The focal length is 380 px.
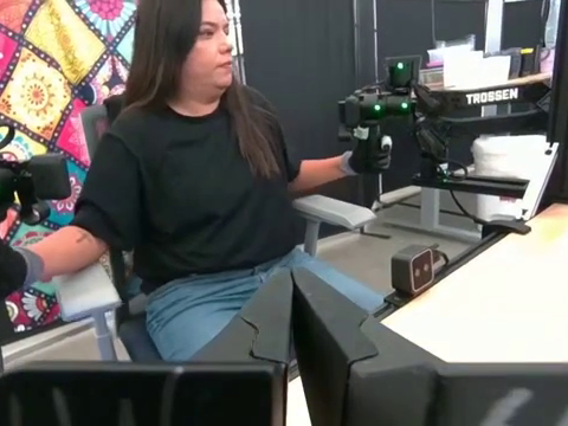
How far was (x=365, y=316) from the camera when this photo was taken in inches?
2.93

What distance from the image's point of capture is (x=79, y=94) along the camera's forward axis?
5.817 ft

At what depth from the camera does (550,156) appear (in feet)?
2.224

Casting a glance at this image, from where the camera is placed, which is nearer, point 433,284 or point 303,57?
point 433,284

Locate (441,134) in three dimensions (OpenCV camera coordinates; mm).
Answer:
(342, -172, 858)

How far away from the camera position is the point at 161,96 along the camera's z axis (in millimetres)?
695

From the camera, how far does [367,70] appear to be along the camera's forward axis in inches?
99.98

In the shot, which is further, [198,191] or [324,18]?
[324,18]

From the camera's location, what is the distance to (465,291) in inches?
17.89

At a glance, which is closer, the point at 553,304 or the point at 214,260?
the point at 553,304

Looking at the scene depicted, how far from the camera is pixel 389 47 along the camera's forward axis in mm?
2738

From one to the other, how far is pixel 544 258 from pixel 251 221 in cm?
47.8

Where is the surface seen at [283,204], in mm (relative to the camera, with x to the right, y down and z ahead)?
(-3, -19, 834)

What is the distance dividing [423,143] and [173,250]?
588mm

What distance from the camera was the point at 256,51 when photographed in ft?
6.938

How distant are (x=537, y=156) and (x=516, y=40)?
3.455 metres

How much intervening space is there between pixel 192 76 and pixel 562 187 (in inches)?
27.15

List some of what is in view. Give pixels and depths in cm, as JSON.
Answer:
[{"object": "person", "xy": [188, 178], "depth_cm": 70.1}]
